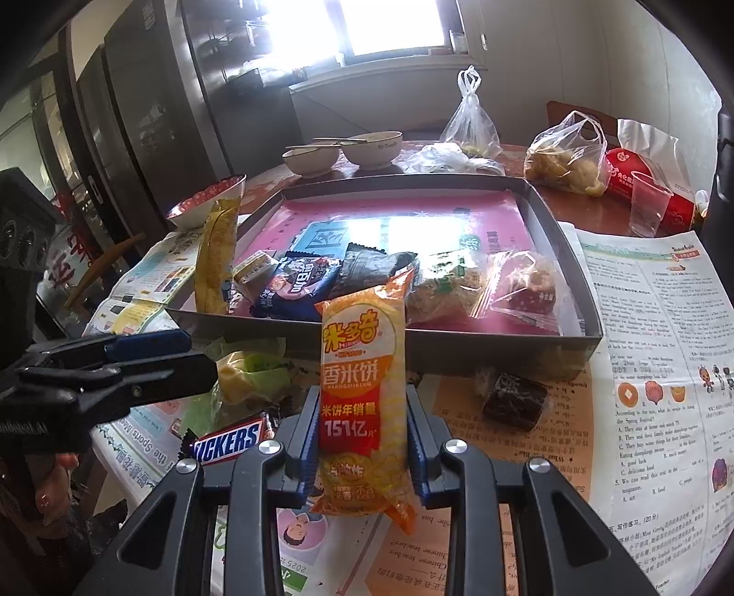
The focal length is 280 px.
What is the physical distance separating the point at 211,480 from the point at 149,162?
129.3 centimetres

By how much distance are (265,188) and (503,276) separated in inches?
20.74

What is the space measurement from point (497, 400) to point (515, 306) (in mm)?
53

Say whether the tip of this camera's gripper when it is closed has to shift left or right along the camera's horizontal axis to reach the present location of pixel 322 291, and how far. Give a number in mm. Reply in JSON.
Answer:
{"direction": "left", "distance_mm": 27}

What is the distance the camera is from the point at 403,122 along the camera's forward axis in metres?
1.05

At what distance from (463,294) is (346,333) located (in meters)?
0.07

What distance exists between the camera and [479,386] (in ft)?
0.43

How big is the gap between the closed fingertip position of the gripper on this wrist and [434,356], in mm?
42

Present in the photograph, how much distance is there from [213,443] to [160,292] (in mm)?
276

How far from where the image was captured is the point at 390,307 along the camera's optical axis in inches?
4.02

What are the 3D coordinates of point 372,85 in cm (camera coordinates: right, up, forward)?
(3.6, 107.0, 94.5)

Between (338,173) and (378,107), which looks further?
(378,107)

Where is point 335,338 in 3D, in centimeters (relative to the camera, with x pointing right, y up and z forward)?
(-1.1, -0.7, 10.7)

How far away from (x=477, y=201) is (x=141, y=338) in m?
0.32

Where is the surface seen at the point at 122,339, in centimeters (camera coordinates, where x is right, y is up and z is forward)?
(-14.9, -1.2, 12.6)

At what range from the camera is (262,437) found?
130 mm

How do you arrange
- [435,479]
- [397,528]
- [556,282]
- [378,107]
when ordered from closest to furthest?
[435,479], [397,528], [556,282], [378,107]

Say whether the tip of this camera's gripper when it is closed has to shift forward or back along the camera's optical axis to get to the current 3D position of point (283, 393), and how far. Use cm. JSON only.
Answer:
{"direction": "forward", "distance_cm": 3.1}

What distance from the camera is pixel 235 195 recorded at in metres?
0.42

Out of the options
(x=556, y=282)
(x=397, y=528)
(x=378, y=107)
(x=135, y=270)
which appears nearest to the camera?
(x=397, y=528)

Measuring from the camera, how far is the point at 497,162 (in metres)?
0.42

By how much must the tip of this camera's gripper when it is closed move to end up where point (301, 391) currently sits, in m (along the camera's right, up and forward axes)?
(-0.040, -0.007, 0.037)

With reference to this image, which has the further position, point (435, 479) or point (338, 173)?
point (338, 173)

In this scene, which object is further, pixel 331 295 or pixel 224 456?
pixel 331 295

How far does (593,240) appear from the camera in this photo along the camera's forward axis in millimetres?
217

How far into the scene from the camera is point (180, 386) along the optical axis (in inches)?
3.97

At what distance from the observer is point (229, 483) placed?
0.214 ft
